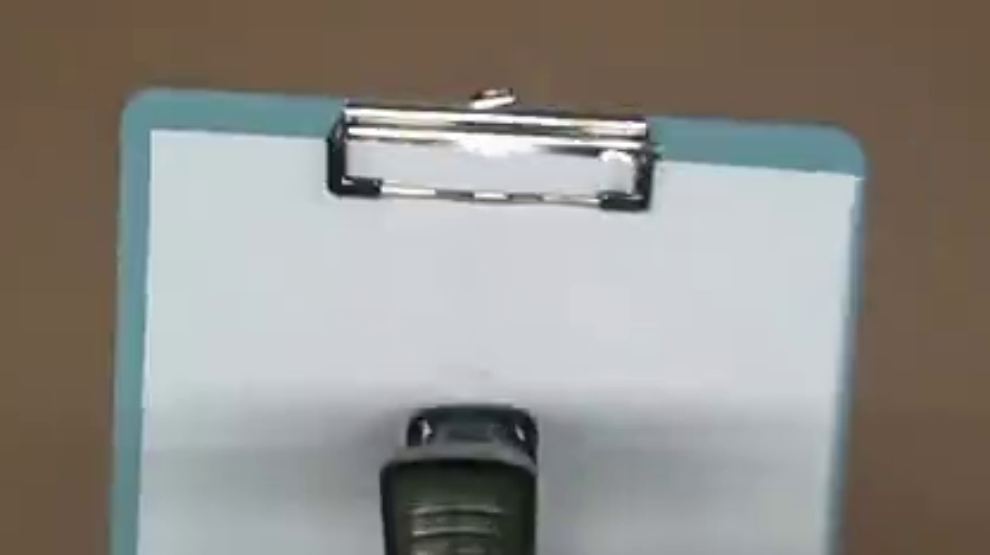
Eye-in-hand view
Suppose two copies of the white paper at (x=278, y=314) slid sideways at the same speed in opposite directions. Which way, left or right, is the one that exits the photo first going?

Left

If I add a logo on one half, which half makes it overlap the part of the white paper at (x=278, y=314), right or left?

Left

